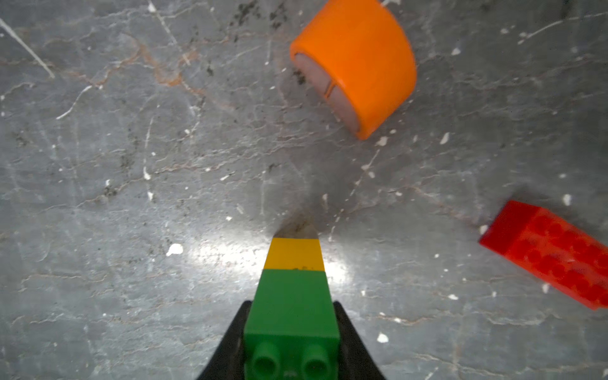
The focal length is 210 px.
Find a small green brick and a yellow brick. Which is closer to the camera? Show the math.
Small green brick: pixel (290, 295), depth ~ 9.0 cm
Yellow brick: pixel (293, 253), depth ~ 12.3 cm
Compare the depths: 9.0 < 12.3
Closer: small green brick
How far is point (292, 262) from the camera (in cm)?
11.4
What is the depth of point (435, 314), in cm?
14.7
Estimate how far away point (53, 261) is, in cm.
15.3
